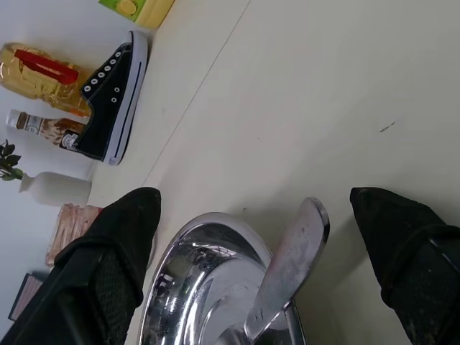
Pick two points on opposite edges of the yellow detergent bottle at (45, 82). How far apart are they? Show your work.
Real span ≈ 8.4 cm
Opposite edges: (40, 98), (54, 59)
Span in the image = sqrt((54 - 40)^2 + (98 - 59)^2) = 41 px
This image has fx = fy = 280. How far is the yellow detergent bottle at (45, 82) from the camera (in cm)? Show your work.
Depth = focal length * real span / span in the image = 280 * 8.4 / 41 = 57.4 cm
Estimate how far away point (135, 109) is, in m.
0.509
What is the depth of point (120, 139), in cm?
47.8
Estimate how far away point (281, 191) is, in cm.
14.2
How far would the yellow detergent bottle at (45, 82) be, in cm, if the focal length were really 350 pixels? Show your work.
Depth = focal length * real span / span in the image = 350 * 8.4 / 41 = 71.7 cm
